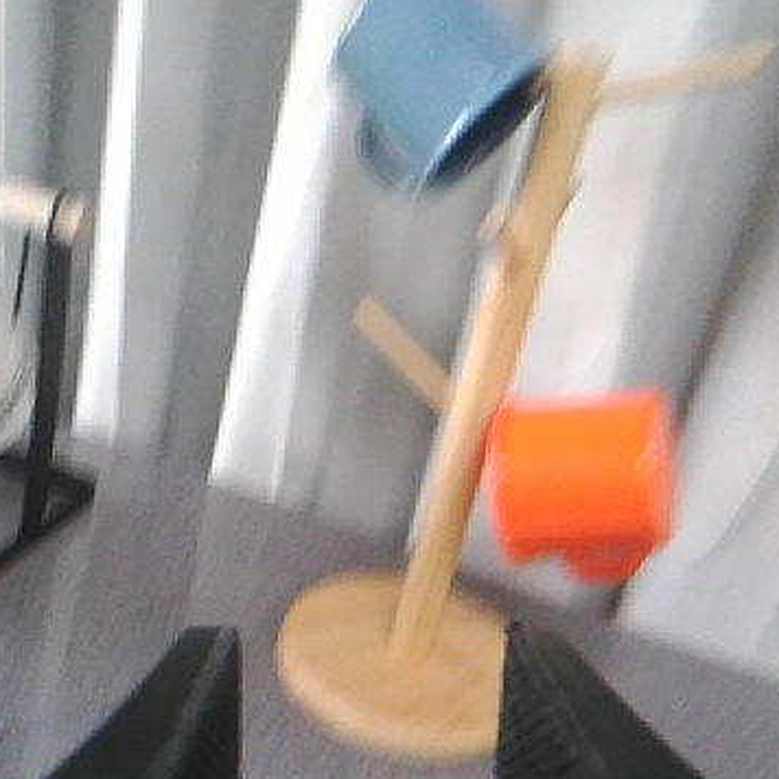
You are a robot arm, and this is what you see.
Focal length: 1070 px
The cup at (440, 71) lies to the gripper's right.
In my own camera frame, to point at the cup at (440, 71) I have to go up.
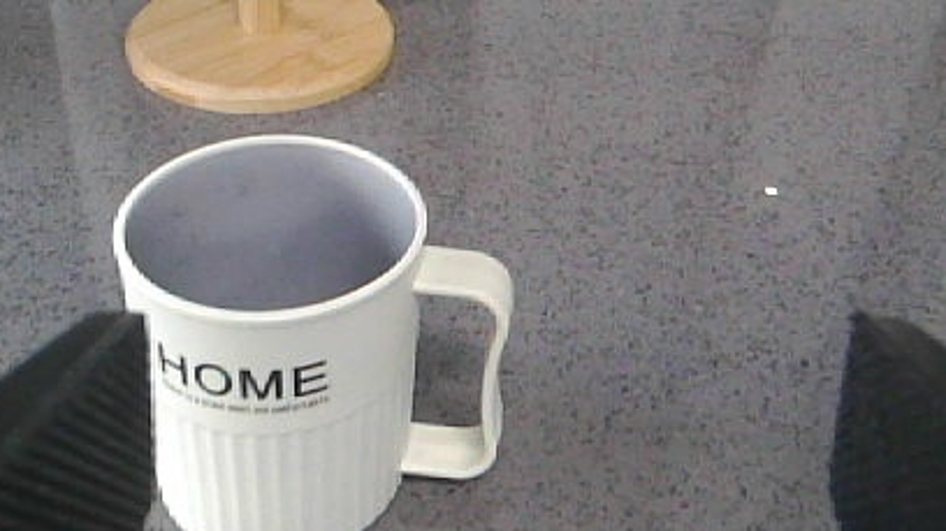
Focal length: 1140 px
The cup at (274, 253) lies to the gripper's left.
